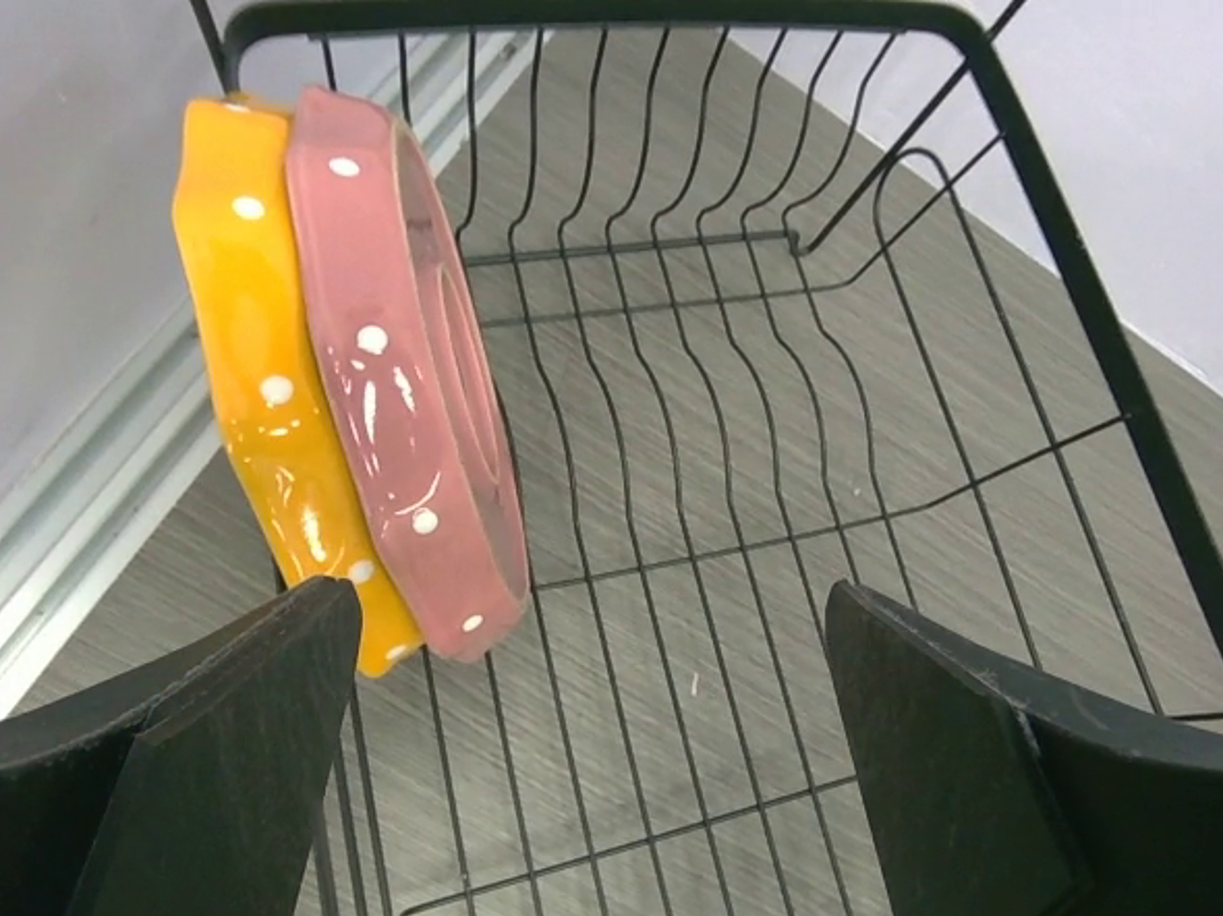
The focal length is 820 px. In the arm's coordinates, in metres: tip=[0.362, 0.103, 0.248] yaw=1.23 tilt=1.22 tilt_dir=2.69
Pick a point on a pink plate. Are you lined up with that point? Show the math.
Pink plate: at (392, 326)
Where the gripper would land if it went straight down: (447, 702)
Offset right in the image ≈ -0.039 m
Offset up in the image ≈ 0.072 m
Image right, in the arm's axes = (cos(yaw), sin(yaw)) = (cos(1.23), sin(1.23)) = (0.334, 0.942)
Image up, in the arm's axes = (-sin(yaw), cos(yaw)) = (-0.942, 0.334)
Move = offset right · image right + offset up · image up = -0.039 · (0.334, 0.942) + 0.072 · (-0.942, 0.334) = (-0.081, -0.013) m
New position = tip + move = (0.362, 0.103) + (-0.081, -0.013) = (0.281, 0.090) m
Distance to move = √((-0.081)² + (-0.013)²) = 0.082 m
Lined up (within 0.02 m)? 0.082 ≥ 0.02, so no
